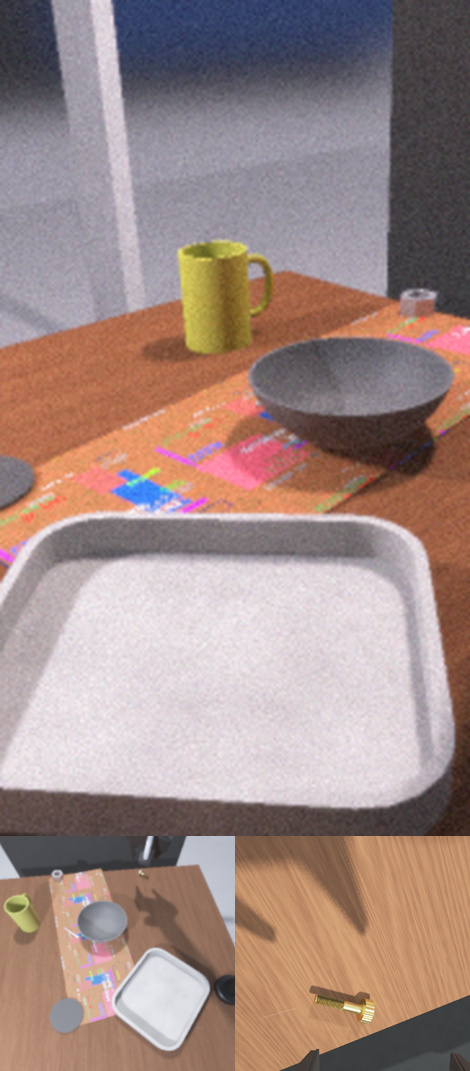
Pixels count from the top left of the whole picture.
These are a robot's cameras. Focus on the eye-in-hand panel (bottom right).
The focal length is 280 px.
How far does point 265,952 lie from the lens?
0.199 meters

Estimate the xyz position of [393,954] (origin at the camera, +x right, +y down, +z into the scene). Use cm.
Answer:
(3.1, 0.1, 21.0)

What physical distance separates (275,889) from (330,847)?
44mm

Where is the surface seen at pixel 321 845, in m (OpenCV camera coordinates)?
(-0.018, -0.065, 0.168)

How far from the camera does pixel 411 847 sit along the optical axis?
17.3 cm

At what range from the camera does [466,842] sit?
0.576 feet

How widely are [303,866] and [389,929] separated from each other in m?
0.074

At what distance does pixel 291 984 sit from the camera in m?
0.214

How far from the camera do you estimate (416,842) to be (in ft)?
0.565

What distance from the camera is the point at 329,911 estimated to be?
18.8 centimetres

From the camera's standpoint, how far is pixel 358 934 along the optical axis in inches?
7.84

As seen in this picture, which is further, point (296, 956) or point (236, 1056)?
point (236, 1056)

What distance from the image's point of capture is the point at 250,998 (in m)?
0.216

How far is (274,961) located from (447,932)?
0.129 m

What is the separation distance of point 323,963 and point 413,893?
0.082 meters

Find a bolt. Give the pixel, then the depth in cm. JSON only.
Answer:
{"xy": [359, 1009], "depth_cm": 21.7}
